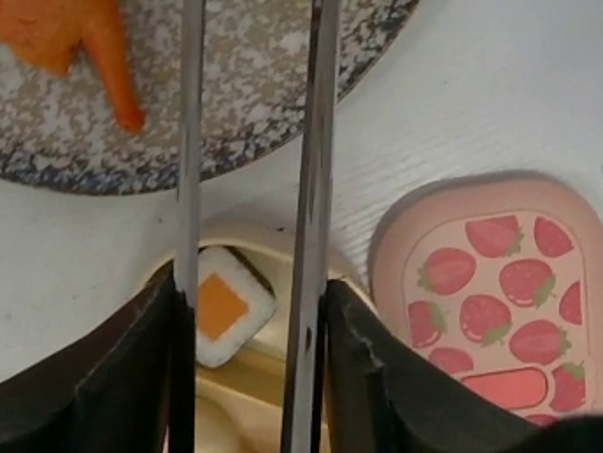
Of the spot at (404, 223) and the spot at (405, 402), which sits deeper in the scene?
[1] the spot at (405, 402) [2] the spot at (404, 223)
2

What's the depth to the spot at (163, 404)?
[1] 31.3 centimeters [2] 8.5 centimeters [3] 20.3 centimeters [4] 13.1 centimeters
4

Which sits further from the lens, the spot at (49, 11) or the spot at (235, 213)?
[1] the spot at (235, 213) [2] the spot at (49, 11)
1

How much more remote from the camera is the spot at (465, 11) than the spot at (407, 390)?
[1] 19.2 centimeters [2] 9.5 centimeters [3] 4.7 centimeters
1

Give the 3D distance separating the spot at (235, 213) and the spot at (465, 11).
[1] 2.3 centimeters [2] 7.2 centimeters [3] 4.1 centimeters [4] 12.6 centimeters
4

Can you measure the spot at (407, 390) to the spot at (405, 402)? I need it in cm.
0.5 centimeters

